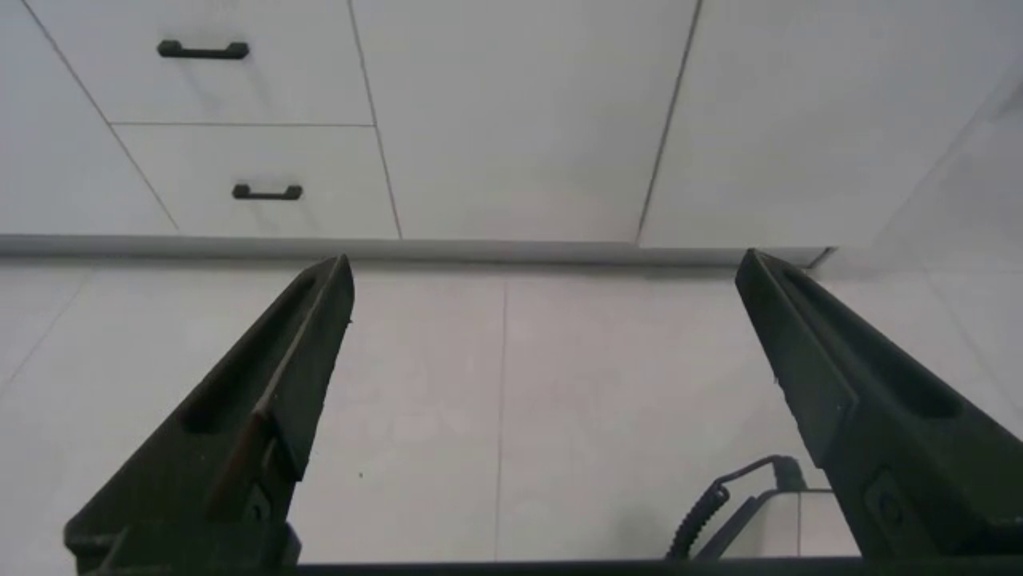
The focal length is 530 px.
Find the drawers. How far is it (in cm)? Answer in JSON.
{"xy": [240, 144], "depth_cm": 72.2}
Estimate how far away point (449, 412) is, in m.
0.780
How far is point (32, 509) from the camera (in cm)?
67.9
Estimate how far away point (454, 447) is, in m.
0.745
